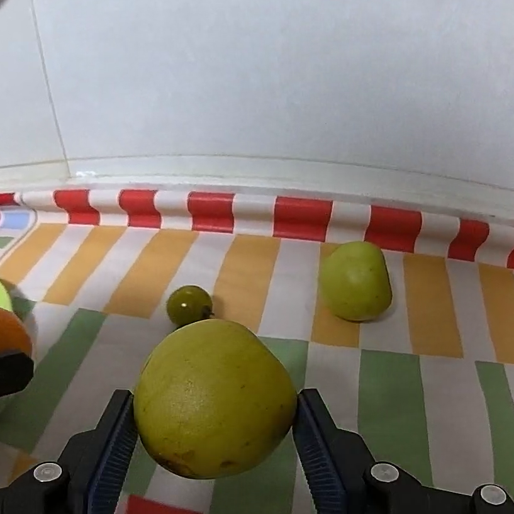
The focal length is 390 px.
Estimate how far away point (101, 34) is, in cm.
25.5
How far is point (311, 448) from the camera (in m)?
0.095
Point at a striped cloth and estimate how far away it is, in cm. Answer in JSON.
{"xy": [461, 401], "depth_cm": 18.4}
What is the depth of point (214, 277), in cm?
28.5
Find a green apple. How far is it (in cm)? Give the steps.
Position in the image: (355, 281)
Edge pixels: (347, 242), (360, 323)
Apparent size = sqrt((360 - 347)^2 + (323 - 242)^2) = 82 px
Actual size ≈ 5.0 cm
Distance = focal length * actual size / apparent size = 390 * 5.0 / 82 = 23.8 cm
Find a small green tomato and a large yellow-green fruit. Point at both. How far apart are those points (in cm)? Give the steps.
Small green tomato: pixel (187, 304), depth ≈ 23.6 cm
Large yellow-green fruit: pixel (215, 407), depth ≈ 9.9 cm
Difference across the image ≈ 2.9 cm
Depth difference = 23.6 - 9.9 = 13.7 cm
Total distance = sqrt(difference across the image^2 + depth difference^2) = sqrt(2.9^2 + 13.7^2) = 14.0 cm
